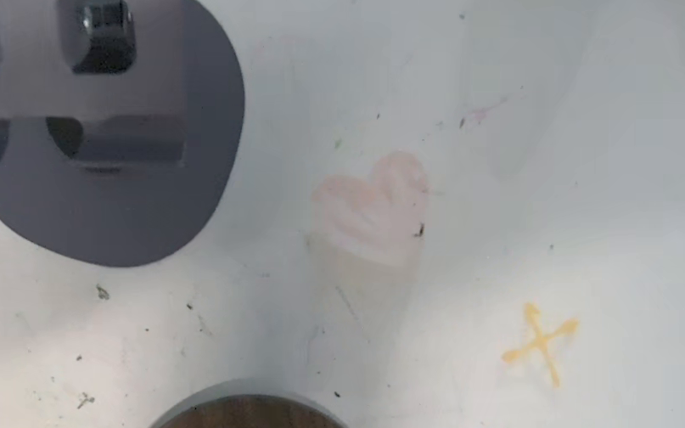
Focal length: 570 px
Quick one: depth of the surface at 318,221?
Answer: 186 millimetres.
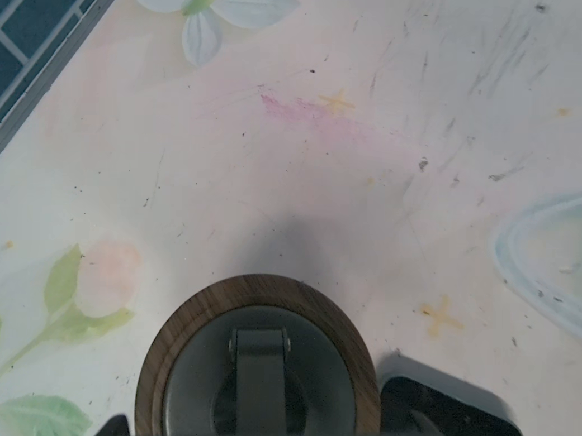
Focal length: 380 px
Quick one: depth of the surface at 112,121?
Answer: 250 millimetres.
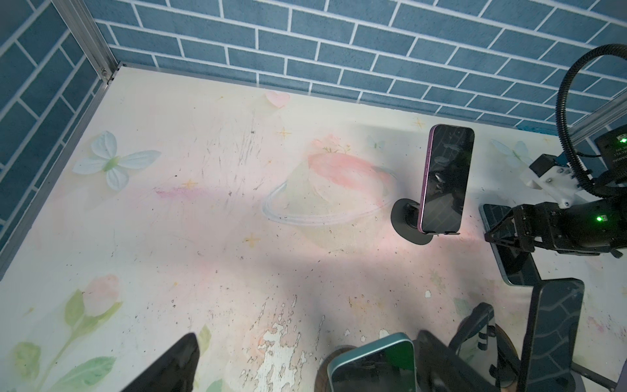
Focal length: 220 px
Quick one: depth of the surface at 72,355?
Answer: 250 millimetres.
